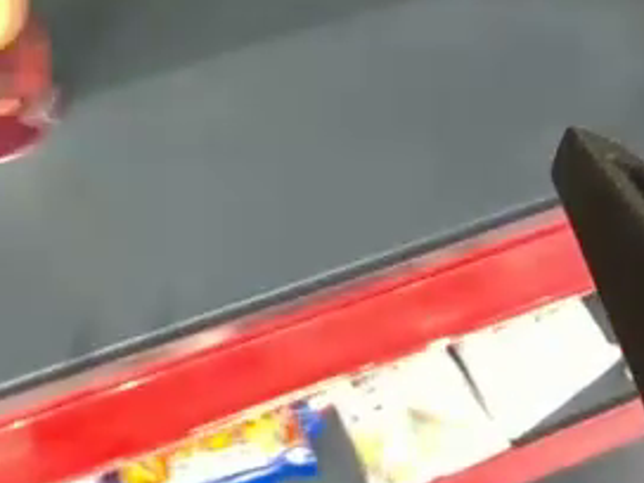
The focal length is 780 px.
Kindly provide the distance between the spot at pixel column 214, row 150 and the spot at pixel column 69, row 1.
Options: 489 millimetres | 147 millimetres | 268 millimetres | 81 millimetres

147 millimetres

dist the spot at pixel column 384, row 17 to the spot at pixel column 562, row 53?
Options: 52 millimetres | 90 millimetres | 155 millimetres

90 millimetres

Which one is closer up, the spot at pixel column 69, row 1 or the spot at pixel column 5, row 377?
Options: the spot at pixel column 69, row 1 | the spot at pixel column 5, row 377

the spot at pixel column 5, row 377

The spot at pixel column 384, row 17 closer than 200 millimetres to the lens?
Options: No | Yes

No

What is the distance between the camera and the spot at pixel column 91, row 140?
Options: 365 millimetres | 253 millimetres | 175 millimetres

365 millimetres

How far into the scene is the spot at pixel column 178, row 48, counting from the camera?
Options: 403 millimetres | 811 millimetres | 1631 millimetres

403 millimetres

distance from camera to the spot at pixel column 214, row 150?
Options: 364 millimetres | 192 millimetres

364 millimetres

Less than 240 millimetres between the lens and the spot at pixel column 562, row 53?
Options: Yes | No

No

